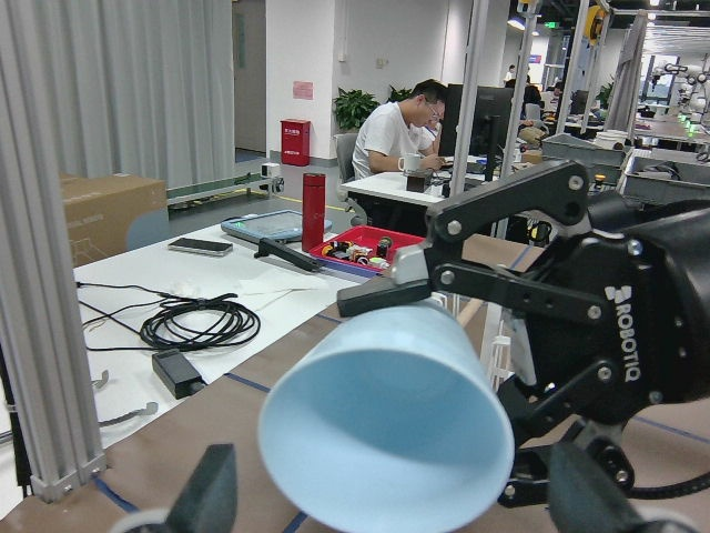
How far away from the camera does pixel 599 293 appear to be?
238mm

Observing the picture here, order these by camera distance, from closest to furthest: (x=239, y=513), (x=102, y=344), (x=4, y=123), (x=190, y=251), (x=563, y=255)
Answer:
(x=563, y=255), (x=4, y=123), (x=239, y=513), (x=102, y=344), (x=190, y=251)

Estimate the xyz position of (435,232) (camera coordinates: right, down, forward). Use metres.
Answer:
(0.035, -0.016, 0.233)

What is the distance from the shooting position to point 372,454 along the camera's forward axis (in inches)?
9.23

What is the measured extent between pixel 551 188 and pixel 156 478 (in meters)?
0.496

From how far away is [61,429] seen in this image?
47.0 centimetres

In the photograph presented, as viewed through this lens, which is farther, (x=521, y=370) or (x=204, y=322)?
(x=204, y=322)

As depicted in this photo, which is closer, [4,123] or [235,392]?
[4,123]

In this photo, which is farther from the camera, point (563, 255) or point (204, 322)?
point (204, 322)

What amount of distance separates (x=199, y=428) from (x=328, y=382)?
0.438 m

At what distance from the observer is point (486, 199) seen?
22.7cm

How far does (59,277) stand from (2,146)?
0.379 ft

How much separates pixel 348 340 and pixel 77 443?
1.349 feet

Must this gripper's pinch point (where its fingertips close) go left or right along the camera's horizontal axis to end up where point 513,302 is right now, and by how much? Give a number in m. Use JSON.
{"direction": "right", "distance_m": 0.059}

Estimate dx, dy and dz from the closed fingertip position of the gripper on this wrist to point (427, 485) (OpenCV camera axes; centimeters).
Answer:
(1.8, 3.6, 6.1)

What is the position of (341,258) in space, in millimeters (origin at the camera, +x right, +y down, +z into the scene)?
(-42, -26, 1290)

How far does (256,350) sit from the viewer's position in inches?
34.58

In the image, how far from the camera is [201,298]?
3.460ft

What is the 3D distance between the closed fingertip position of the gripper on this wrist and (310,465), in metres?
0.072

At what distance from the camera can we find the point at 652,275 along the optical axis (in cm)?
23.4

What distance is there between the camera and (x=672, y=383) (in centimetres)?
24.3

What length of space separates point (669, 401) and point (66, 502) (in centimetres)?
52.4

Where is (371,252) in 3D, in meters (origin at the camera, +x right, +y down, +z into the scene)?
(0.035, -0.042, 1.355)

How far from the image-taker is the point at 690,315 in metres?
0.230

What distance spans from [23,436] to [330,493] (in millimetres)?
376

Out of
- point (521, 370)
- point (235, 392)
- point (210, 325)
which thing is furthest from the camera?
point (210, 325)

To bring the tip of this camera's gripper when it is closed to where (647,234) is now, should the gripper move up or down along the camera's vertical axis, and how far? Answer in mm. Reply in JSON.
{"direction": "up", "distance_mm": 73}
